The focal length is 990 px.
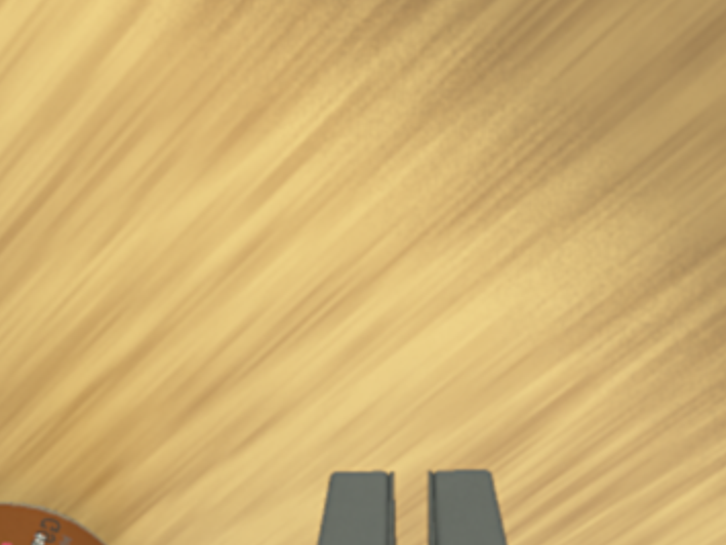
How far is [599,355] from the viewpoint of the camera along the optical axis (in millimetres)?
304

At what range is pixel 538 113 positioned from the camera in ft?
0.866

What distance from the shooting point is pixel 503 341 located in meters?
0.303

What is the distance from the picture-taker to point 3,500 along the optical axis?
0.348 metres

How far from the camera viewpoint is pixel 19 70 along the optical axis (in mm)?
266

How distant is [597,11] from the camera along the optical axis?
0.817 feet
